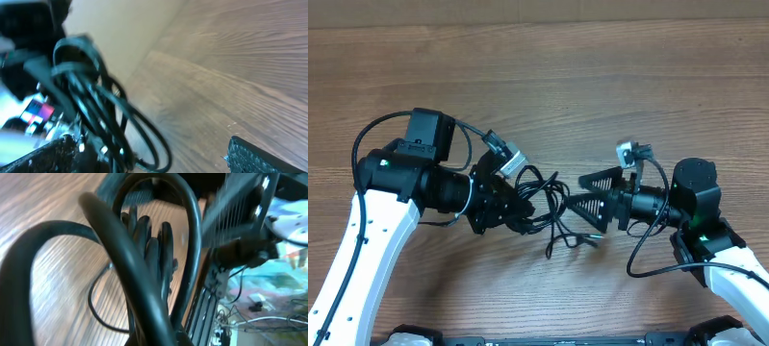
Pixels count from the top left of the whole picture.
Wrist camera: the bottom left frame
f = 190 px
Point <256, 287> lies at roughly 143.5 cm from the camera.
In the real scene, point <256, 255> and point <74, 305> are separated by 33.3 cm, point to point.
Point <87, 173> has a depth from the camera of 37.2 cm.
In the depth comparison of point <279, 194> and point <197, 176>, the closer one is point <197, 176>.
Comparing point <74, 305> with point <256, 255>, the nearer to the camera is point <74, 305>.
